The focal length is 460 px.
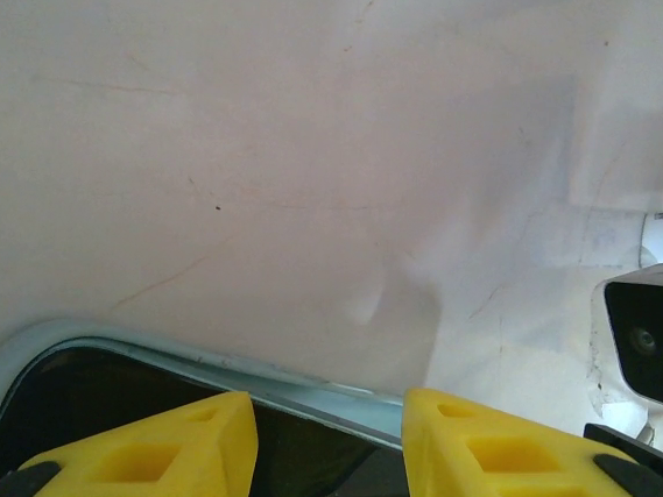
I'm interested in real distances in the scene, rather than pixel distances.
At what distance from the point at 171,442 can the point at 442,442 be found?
41 millimetres

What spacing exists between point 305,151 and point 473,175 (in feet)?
0.350

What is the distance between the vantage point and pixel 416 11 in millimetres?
174

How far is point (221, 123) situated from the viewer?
0.383 ft

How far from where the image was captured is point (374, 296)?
0.553 ft

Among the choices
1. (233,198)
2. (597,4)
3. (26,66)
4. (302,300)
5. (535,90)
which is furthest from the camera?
(597,4)

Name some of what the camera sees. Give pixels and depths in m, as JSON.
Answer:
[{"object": "phone", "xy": [119, 388], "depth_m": 0.098}]

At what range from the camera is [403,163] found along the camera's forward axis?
0.175 m

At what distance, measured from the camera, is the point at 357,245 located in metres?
0.159

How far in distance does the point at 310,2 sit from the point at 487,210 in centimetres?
13.7

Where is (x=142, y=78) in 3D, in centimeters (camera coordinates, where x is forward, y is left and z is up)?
(10.1, 4.3, 3.9)

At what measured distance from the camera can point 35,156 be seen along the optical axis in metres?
0.087

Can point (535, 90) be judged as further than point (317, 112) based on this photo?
Yes

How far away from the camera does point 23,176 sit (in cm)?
8.6

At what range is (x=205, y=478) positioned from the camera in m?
0.066

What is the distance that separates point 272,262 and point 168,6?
0.070 metres

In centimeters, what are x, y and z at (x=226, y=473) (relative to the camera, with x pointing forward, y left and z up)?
(7.8, 1.8, -3.8)

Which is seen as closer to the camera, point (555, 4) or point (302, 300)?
point (302, 300)
